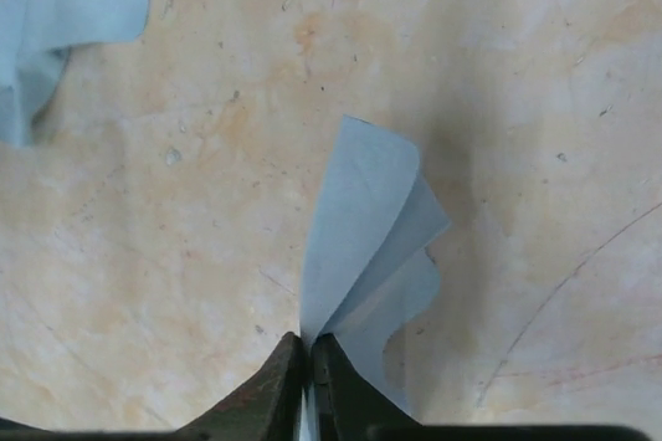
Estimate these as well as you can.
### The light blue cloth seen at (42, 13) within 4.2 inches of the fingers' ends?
No

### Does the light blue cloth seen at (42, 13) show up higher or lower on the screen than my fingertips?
Higher

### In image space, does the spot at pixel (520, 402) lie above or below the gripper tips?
Below

